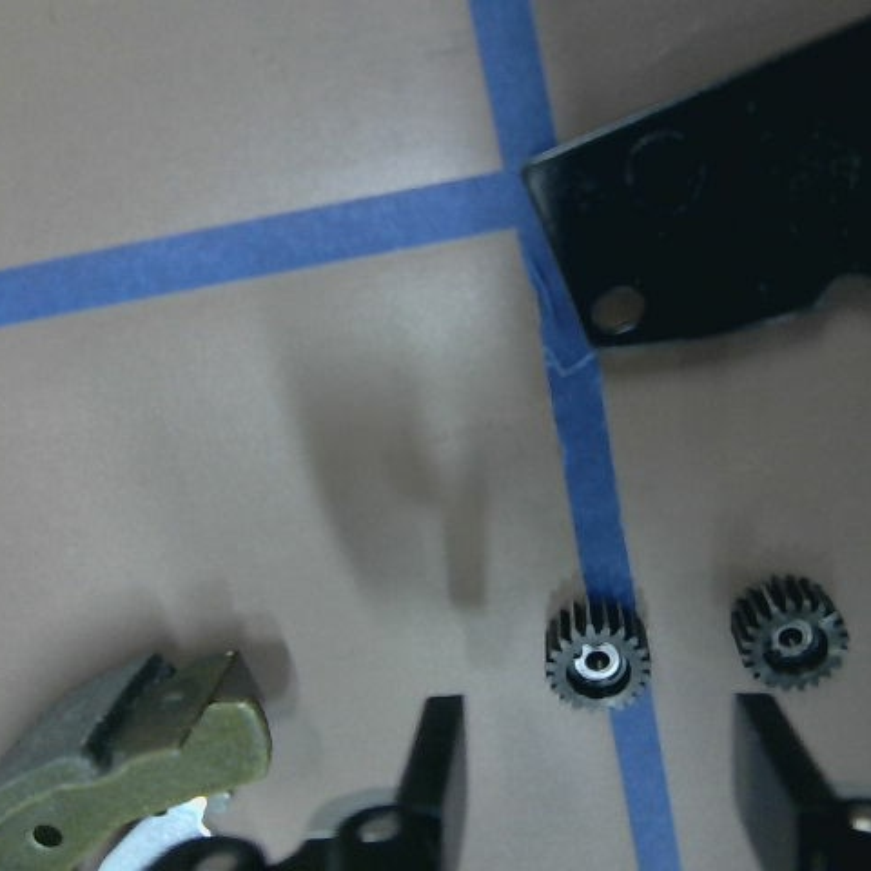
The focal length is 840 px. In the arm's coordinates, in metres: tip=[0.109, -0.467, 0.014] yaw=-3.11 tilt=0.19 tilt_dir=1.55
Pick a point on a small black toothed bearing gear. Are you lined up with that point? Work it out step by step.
Small black toothed bearing gear: pixel (599, 654)
Spot straight below the gripper: (593, 692)
Error right in the picture ≈ 0.001 m
Error up in the picture ≈ 0.008 m
Picture right, in the arm's axes = (cos(yaw), sin(yaw)) = (cos(-3.11), sin(-3.11)) = (-1.000, -0.032)
Picture up, in the arm's axes = (-sin(yaw), cos(yaw)) = (0.032, -1.000)
Move = error right × picture right + error up × picture up = 0.001 × (-1.000, -0.032) + 0.008 × (0.032, -1.000) = (-0.001, -0.008) m
Goal = tip + move = (0.109, -0.467) + (-0.001, -0.008) = (0.108, -0.475) m
Length of the move = √((-0.001)² + (-0.008)²) = 0.008 m
Lined up (within 0.02 m)? 0.008 < 0.02, so yes
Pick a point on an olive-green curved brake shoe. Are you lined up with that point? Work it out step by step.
Olive-green curved brake shoe: pixel (111, 782)
Spot straight below the gripper: (593, 692)
Error right in the picture ≈ -0.097 m
Error up in the picture ≈ -0.010 m
Picture right, in the arm's axes = (cos(yaw), sin(yaw)) = (cos(-3.11), sin(-3.11)) = (-1.000, -0.032)
Picture up, in the arm's axes = (-sin(yaw), cos(yaw)) = (0.032, -1.000)
Move = error right × picture right + error up × picture up = -0.097 × (-1.000, -0.032) + (-0.010) × (0.032, -1.000) = (0.097, 0.013) m
Goal = tip + move = (0.109, -0.467) + (0.097, 0.013) = (0.206, -0.454) m
Length of the move = √(0.097² + 0.013²) = 0.098 m
Lined up (within 0.02 m)? 0.098 ≥ 0.02, so no
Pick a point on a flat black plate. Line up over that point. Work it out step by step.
Flat black plate: pixel (819, 173)
Spot straight below the gripper: (593, 692)
Error right in the picture ≈ 0.037 m
Error up in the picture ≈ 0.102 m
Picture right, in the arm's axes = (cos(yaw), sin(yaw)) = (cos(-3.11), sin(-3.11)) = (-1.000, -0.032)
Picture up, in the arm's axes = (-sin(yaw), cos(yaw)) = (0.032, -1.000)
Move = error right × picture right + error up × picture up = 0.037 × (-1.000, -0.032) + 0.102 × (0.032, -1.000) = (-0.034, -0.103) m
Goal = tip + move = (0.109, -0.467) + (-0.034, -0.103) = (0.075, -0.570) m
Length of the move = √((-0.034)² + (-0.103)²) = 0.108 m
Lined up before moving (within 0.02 m)? 0.108 ≥ 0.02, so no
